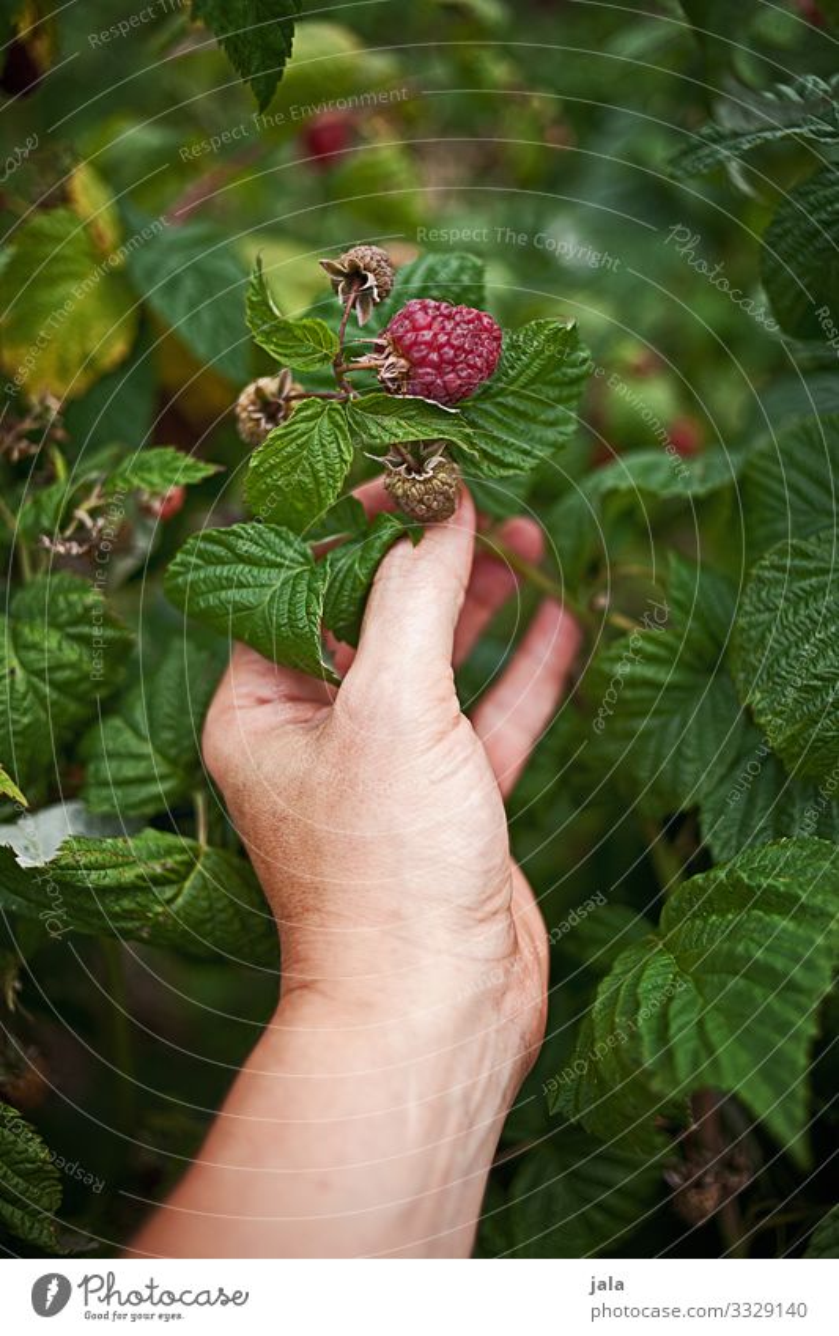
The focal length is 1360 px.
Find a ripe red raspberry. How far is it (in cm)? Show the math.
Location: (439, 351)
Edge pixels: (384, 359), (501, 339)
Span in pixels = √((501 - 384)² + (359 - 339)²) = 119 px
True span ≈ 2.1 cm
Depth = focal length × true span / span in pixels = 1360 × 2.1 / 119 = 24.0 cm
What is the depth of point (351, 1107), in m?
0.244
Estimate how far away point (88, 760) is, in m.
0.289
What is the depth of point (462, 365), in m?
0.241
